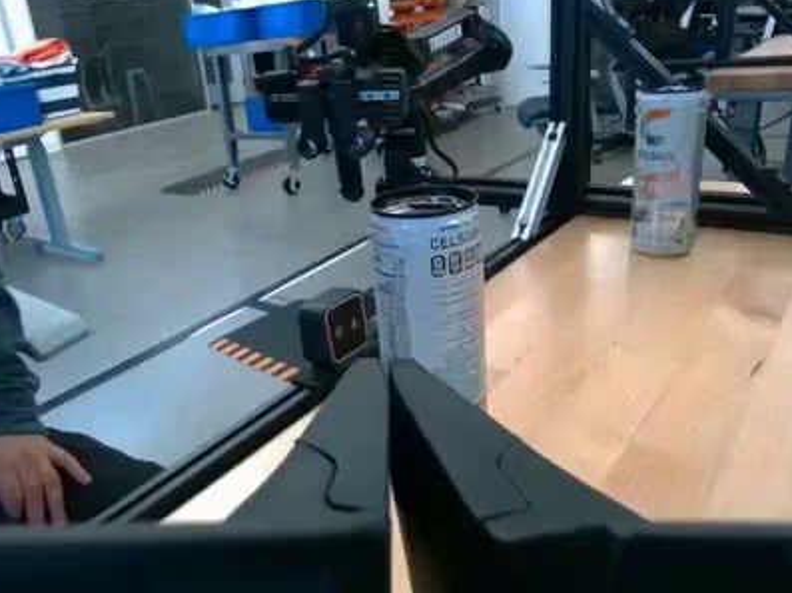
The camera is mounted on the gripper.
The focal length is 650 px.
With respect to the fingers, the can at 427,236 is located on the right.
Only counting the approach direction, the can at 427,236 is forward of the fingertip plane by 20.1 cm.
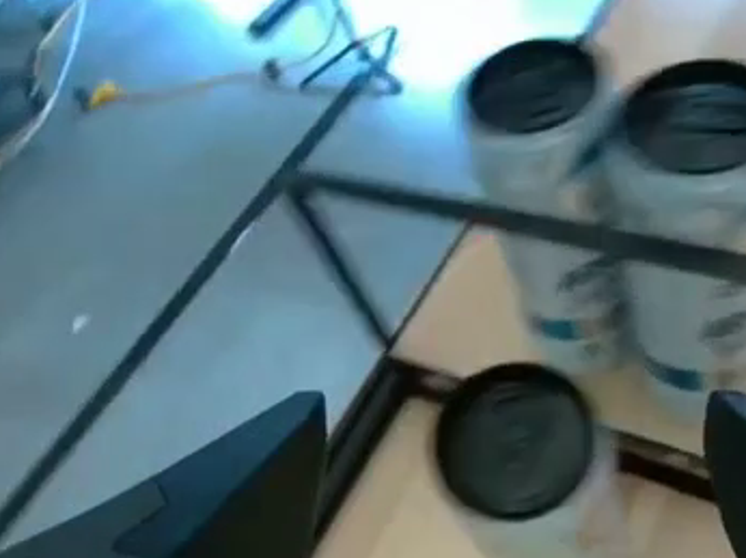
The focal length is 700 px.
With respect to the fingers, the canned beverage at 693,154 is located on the right.
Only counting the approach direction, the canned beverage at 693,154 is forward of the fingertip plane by 11.4 cm.
